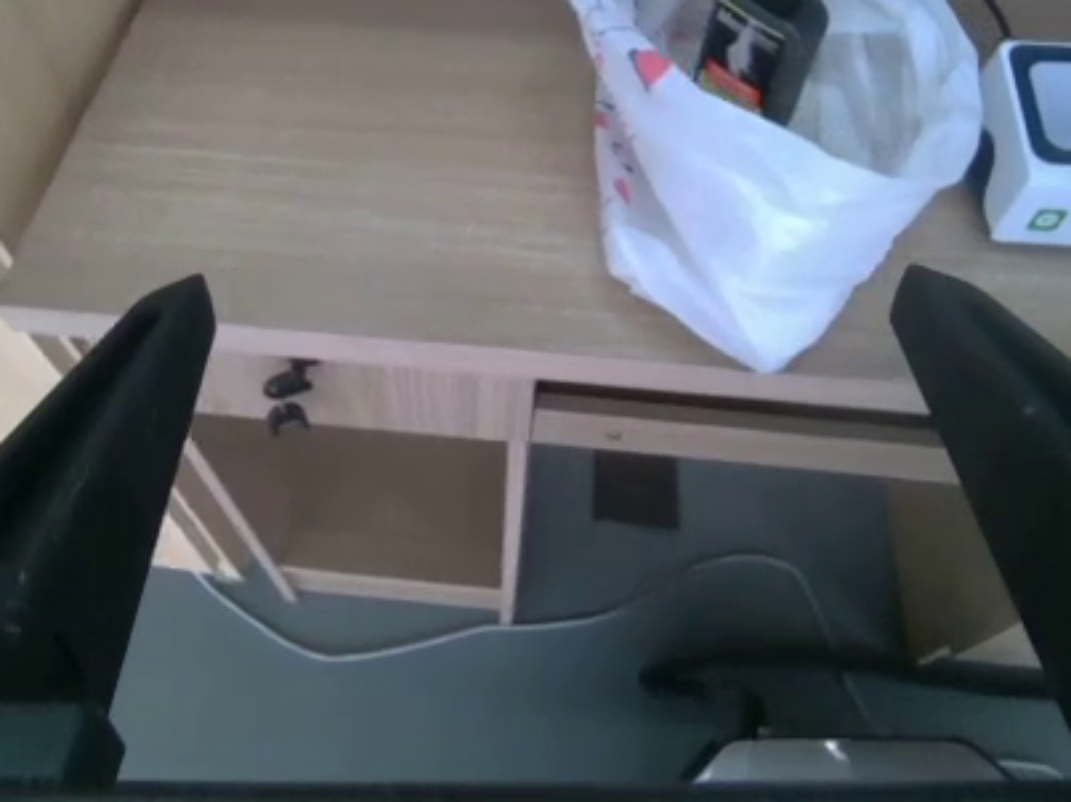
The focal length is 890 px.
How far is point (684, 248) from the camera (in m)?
0.47
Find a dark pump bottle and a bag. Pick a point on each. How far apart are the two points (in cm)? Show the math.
Dark pump bottle: pixel (766, 30), depth ≈ 51.0 cm
Bag: pixel (761, 213), depth ≈ 42.7 cm
Offset in the image plane ≈ 12.2 cm
Depth offset = 51.0 - 42.7 = 8.3 cm
Straight-line distance = sqrt(offset in the image plane^2 + depth offset^2) = sqrt(12.2^2 + 8.3^2) = 14.8 cm
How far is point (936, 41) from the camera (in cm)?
55.1
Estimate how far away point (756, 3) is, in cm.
50.8
